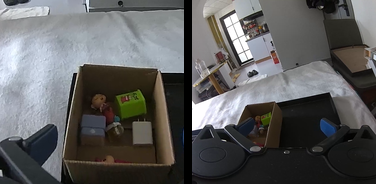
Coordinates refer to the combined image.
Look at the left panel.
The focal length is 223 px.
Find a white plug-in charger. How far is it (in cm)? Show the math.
Position in the image: (142, 133)
Opposite edges: (132, 133), (152, 132)
Size in pixels = √((152 - 132)² + (133 - 132)²) = 20 px
True size ≈ 3.5 cm
Distance = focal length · true size / size in pixels = 223 · 3.5 / 20 = 39.0 cm
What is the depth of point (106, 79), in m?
0.418
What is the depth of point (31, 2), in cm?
195.8
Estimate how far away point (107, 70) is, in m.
0.406
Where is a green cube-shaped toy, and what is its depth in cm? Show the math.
Position in the image: (131, 104)
Opposite edges: (115, 108), (145, 101)
Size in pixels = √((145 - 115)² + (108 - 101)²) = 31 px
True size ≈ 5.7 cm
Distance = focal length · true size / size in pixels = 223 · 5.7 / 31 = 41.0 cm
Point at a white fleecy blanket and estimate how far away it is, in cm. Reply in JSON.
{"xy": [10, 66], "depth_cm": 54.9}
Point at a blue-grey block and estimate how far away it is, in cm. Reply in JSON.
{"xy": [93, 124], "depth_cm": 36.8}
